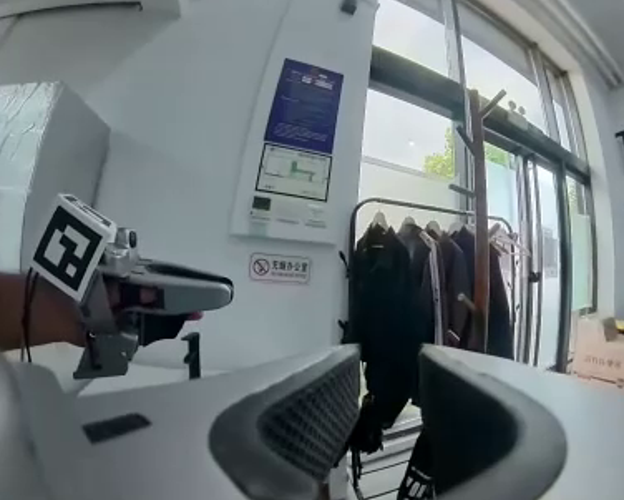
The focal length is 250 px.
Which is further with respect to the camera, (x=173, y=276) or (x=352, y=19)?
(x=352, y=19)

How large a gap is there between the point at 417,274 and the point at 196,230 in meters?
0.866

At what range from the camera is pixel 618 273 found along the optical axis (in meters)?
1.665

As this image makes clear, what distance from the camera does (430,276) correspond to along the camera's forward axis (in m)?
0.867

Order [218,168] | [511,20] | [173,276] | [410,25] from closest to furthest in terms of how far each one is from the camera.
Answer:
[173,276]
[218,168]
[410,25]
[511,20]

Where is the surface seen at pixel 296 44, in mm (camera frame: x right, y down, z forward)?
(-141, -1004, 1047)

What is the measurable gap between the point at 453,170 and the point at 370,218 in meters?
1.032

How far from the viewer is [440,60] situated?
167.2cm

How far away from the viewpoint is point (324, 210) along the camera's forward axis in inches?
41.70

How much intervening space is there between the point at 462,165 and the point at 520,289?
1.233 m

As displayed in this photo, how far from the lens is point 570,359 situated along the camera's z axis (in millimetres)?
1737

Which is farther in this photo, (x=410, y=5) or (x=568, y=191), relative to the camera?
(x=568, y=191)

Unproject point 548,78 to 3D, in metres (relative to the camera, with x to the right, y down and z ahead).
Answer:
(3.225, -2.499, 2.035)

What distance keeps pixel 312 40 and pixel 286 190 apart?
2.673ft

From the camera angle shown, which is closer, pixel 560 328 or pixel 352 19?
pixel 352 19

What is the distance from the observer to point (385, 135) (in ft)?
4.984

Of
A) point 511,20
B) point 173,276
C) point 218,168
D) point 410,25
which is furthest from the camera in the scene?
point 511,20

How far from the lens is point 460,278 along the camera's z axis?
0.898m

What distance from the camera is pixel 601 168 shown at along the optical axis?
178.5 centimetres

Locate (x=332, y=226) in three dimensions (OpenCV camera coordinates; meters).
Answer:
(0.085, -0.098, 1.063)

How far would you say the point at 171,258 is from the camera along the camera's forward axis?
39.28 inches

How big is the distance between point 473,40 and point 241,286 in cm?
328.2

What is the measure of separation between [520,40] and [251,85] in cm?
392.8
